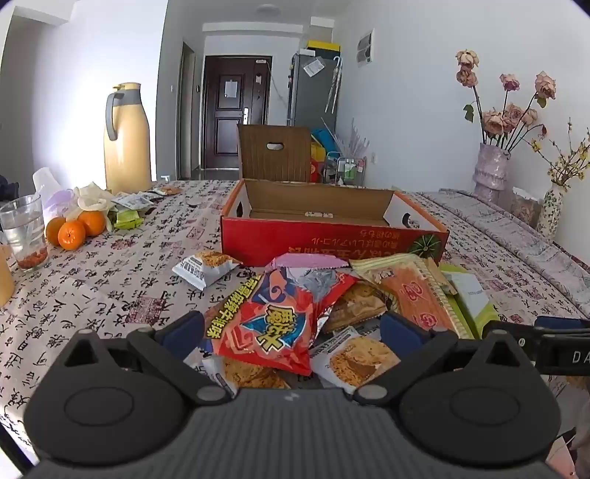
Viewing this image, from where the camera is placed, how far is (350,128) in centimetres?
254.7

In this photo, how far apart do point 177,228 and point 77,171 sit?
3029 mm

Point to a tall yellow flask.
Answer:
[125,140]

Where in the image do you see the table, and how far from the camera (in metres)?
[110,279], 0.304 metres

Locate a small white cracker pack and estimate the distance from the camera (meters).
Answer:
(207,266), 0.314 meters

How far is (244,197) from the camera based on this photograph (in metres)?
0.517

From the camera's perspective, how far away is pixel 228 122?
4.406m

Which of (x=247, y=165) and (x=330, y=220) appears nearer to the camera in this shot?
(x=330, y=220)

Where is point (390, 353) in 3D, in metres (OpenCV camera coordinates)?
(0.075, 0.083, 0.191)

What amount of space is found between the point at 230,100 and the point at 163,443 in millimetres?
5041

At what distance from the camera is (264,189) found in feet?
1.798

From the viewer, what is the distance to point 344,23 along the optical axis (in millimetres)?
2449

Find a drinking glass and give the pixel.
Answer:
[23,232]

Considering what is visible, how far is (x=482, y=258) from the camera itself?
452mm

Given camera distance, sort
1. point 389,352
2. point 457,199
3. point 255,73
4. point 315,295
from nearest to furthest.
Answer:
point 389,352 < point 315,295 < point 457,199 < point 255,73

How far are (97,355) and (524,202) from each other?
0.979m

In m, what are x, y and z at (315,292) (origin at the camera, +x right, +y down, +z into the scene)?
(0.020, 0.043, 0.247)

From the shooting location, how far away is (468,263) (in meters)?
0.428

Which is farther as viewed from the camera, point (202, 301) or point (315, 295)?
point (202, 301)

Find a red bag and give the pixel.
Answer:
(273, 321)

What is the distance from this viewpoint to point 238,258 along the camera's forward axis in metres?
0.363

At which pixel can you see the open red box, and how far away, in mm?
(332, 235), 352 mm

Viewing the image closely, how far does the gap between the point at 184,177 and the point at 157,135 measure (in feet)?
4.385
